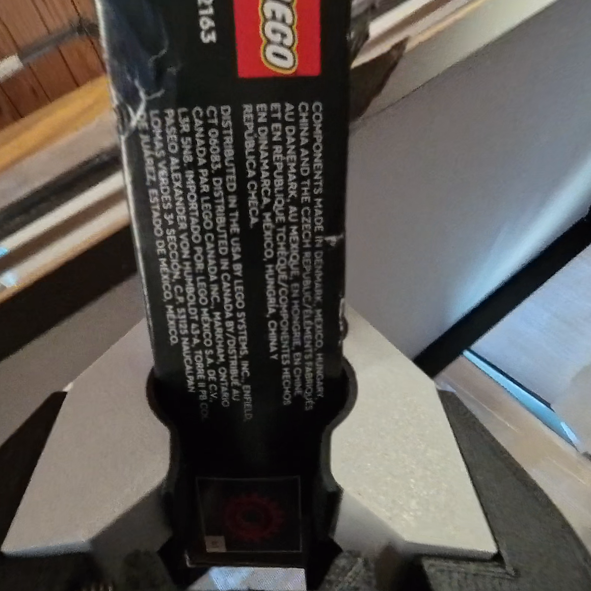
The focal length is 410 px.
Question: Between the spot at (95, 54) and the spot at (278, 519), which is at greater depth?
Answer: The spot at (95, 54).

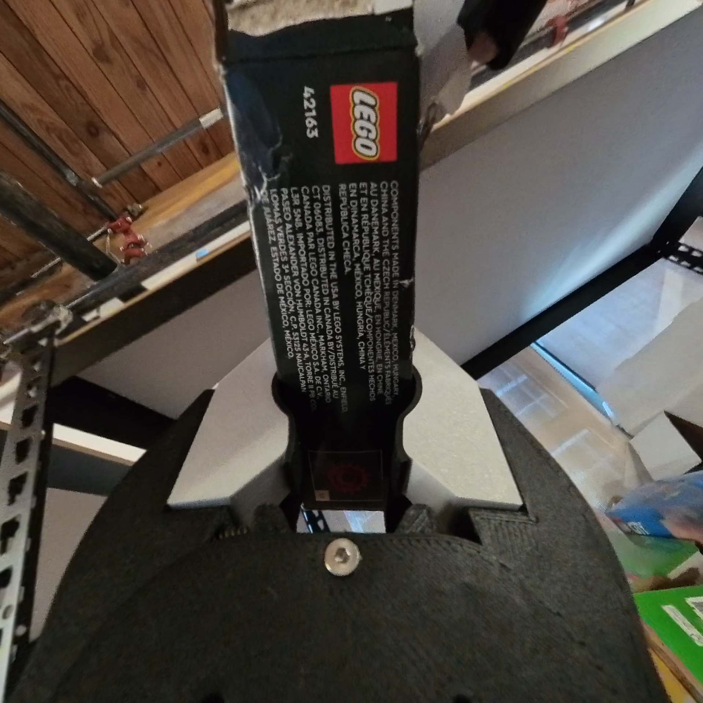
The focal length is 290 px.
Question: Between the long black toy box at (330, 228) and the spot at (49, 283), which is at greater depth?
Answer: The spot at (49, 283).

